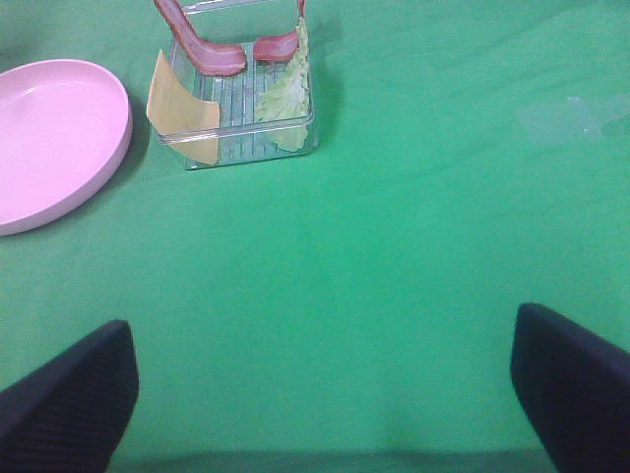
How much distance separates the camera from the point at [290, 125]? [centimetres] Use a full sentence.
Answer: The point at [290, 125] appears at a camera distance of 40.4 centimetres.
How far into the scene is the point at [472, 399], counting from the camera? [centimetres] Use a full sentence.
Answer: By my estimate, the point at [472, 399] is 30.7 centimetres from the camera.
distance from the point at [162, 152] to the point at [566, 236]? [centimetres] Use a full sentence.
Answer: The distance from the point at [162, 152] to the point at [566, 236] is 34.8 centimetres.
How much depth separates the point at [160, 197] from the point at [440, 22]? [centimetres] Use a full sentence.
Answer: Taking the point at [160, 197] as the reference, the point at [440, 22] is farther away by 8.3 centimetres.
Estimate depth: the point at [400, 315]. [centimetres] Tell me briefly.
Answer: The point at [400, 315] sits 34.3 centimetres from the camera.
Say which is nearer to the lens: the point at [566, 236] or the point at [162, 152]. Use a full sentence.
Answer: Out of the point at [566, 236] and the point at [162, 152], closest to the camera is the point at [566, 236].
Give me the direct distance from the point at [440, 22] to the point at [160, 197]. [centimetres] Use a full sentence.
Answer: A straight line from the point at [440, 22] to the point at [160, 197] would be 33.3 centimetres long.
